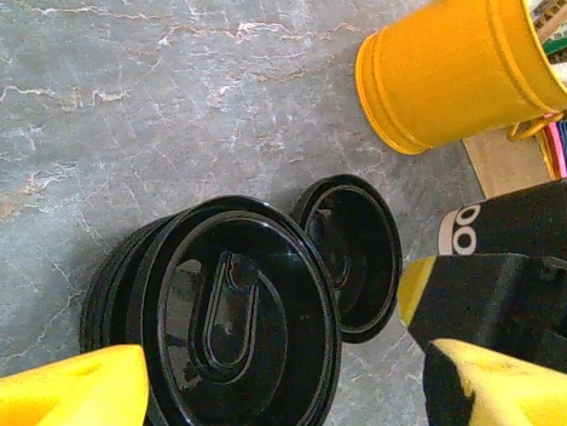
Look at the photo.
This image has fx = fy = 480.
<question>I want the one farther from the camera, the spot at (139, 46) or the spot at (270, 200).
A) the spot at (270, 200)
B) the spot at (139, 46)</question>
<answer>A</answer>
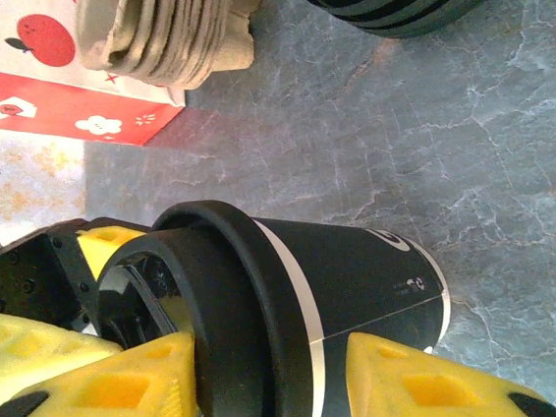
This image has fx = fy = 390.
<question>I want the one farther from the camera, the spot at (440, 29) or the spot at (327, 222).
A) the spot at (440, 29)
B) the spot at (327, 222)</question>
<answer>B</answer>
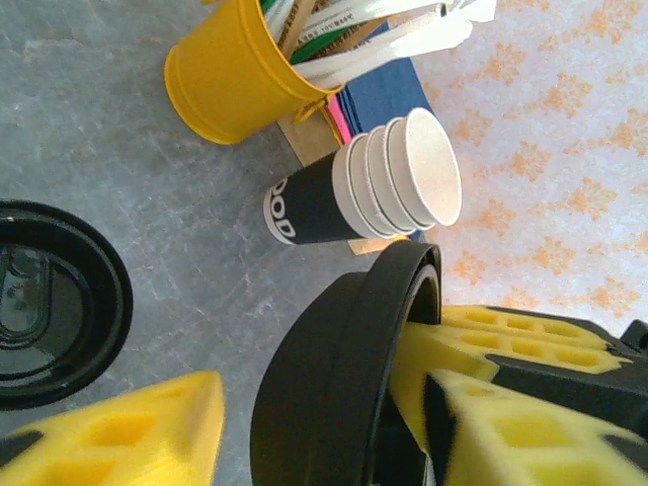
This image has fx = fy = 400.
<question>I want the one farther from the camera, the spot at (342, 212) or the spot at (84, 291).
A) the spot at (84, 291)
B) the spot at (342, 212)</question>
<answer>B</answer>
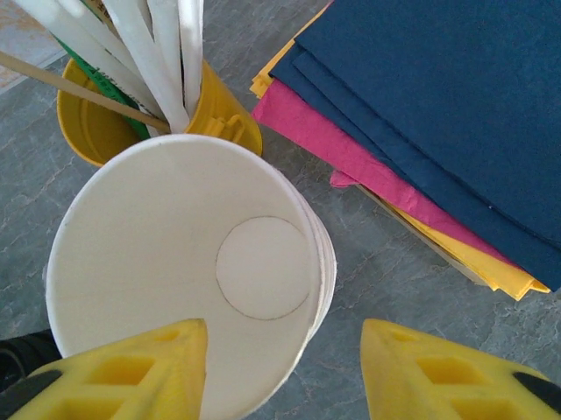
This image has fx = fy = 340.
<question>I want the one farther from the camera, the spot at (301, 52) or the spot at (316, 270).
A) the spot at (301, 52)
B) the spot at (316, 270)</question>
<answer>A</answer>
